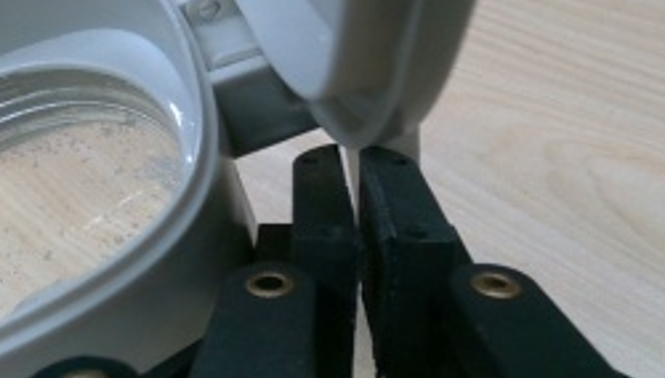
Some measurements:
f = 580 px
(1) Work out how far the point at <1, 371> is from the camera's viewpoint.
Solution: about 7.4 cm
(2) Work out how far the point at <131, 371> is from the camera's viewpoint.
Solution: about 6.1 cm
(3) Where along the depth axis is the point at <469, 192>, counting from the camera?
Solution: about 18.8 cm
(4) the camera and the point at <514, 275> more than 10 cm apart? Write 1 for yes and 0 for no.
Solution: 0
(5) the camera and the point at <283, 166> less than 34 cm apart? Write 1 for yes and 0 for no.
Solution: 1
